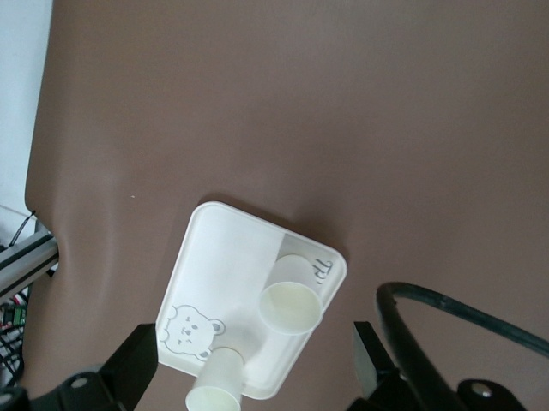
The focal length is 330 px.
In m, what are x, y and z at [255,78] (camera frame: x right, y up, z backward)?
(-0.024, 0.147, -0.378)

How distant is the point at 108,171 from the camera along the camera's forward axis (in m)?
0.438

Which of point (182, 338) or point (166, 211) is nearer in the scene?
point (166, 211)

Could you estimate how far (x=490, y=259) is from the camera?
0.428m

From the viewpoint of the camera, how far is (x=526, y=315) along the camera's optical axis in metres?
0.452

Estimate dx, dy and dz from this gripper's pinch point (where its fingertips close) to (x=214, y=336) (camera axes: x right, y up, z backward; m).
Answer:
(-0.087, -0.146, -0.357)

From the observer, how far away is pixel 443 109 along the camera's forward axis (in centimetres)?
36.9

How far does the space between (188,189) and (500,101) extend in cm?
38.1

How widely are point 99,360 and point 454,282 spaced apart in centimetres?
58.4

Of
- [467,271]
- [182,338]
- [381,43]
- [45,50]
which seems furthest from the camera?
[182,338]

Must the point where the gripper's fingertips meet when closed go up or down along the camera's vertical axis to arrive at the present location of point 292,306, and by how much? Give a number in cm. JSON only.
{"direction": "down", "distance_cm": 6.0}

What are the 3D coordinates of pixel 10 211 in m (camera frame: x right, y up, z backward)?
(-0.385, -0.006, -0.476)

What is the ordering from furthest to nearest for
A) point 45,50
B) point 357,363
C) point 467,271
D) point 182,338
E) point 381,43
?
point 182,338 → point 467,271 → point 45,50 → point 381,43 → point 357,363

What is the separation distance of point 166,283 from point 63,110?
272mm

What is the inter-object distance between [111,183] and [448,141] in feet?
1.397

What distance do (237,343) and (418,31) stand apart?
1.592 feet

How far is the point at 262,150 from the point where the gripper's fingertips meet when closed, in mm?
276

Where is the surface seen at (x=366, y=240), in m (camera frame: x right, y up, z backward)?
(0.119, -0.044, -0.436)

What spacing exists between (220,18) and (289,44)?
0.080m

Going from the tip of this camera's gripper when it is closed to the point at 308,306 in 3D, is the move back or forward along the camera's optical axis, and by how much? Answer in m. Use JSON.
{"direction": "forward", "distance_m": 0.228}

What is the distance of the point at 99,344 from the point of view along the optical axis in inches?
21.85

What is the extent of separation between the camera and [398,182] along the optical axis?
404mm

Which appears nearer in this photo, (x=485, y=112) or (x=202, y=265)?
(x=485, y=112)

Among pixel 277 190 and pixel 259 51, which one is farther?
pixel 277 190

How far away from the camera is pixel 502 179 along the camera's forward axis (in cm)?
39.0

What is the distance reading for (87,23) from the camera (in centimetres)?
37.3

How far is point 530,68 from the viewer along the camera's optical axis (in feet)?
1.135
